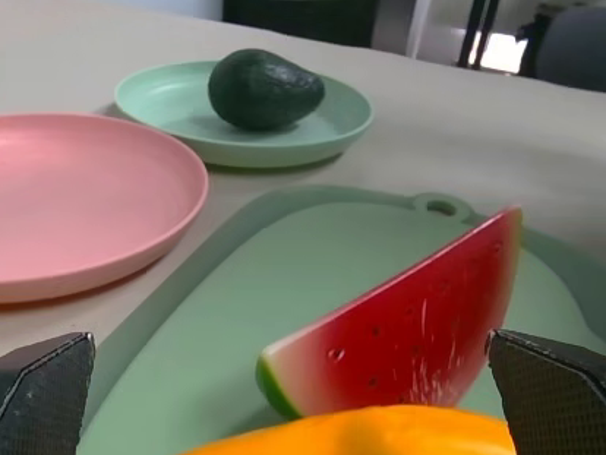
Q: Width of the dark green avocado located at [267, 89] greater than 2.2 inches?
A: Yes
Q: please estimate depth for the dark green avocado located at [267, 89]
A: 15 inches
